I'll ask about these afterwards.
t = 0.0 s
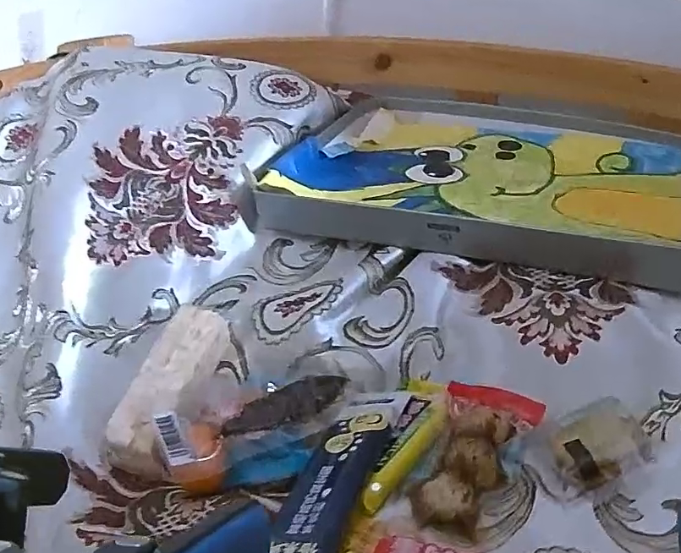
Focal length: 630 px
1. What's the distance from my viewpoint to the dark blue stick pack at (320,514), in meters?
0.275 metres
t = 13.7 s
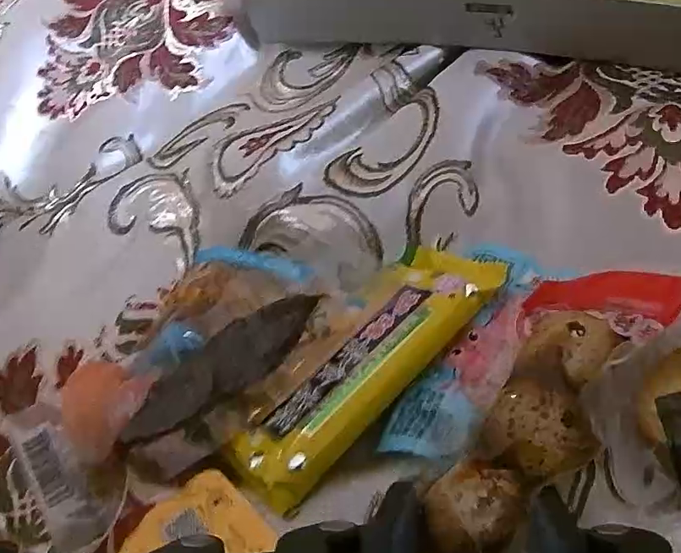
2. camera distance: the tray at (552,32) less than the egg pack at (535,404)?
no
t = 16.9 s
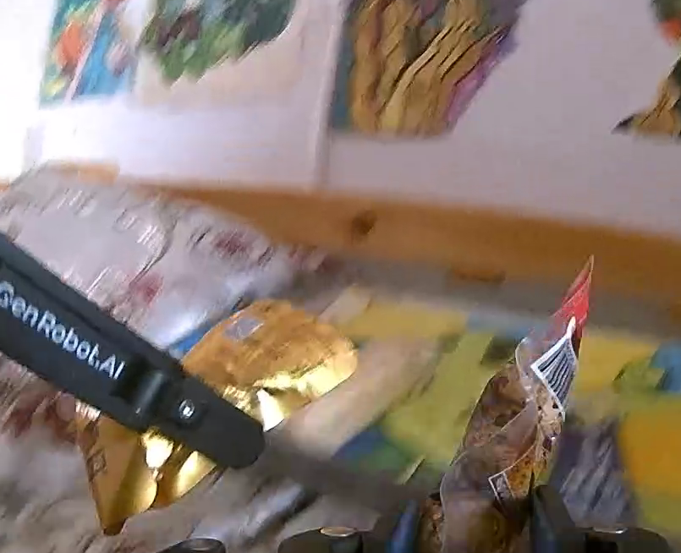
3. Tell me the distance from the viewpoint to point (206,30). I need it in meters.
0.719 metres
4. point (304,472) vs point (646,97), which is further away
point (646,97)
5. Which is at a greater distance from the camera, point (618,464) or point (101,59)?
point (101,59)
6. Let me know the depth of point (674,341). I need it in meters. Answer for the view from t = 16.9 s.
0.413 metres
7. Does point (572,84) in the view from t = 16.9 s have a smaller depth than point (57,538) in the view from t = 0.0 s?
no
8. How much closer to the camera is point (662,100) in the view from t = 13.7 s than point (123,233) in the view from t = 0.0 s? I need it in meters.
0.290 metres
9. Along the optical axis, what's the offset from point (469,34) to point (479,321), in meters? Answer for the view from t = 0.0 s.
-0.283 metres
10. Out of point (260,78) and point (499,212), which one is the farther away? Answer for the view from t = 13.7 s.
point (260,78)
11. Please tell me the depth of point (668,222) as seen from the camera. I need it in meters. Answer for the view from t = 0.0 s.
0.466 metres
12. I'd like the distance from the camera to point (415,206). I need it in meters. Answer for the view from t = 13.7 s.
0.245 metres
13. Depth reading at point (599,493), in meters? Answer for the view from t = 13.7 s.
0.148 metres
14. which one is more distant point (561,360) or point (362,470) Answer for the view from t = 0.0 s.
point (561,360)
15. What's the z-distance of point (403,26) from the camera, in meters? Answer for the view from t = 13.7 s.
0.299 metres
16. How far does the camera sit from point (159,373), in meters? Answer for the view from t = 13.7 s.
0.208 metres
